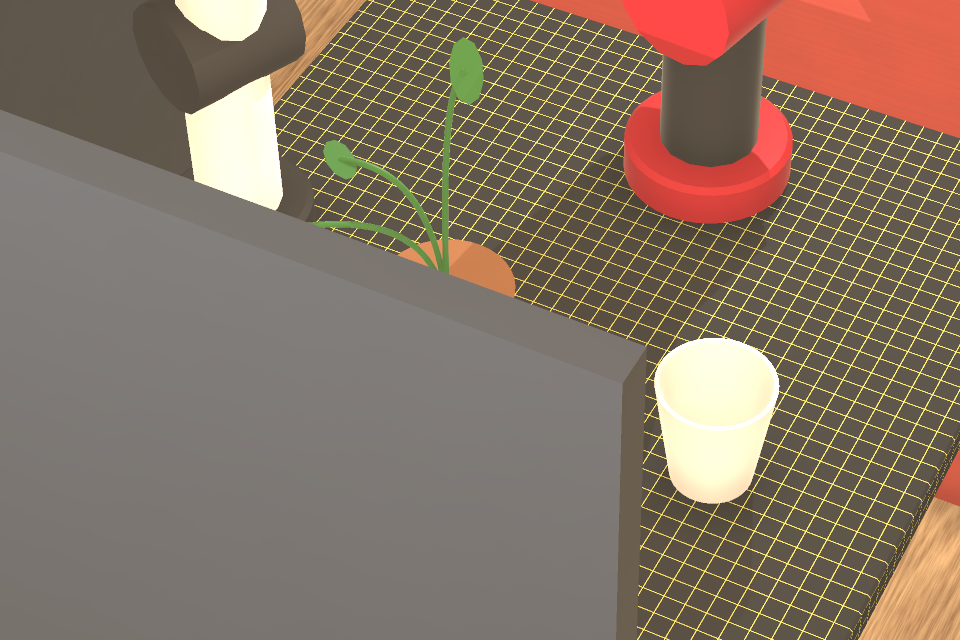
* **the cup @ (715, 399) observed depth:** 1.63 m
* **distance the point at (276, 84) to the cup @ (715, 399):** 1.40 m
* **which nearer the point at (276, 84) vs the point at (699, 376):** the point at (699, 376)
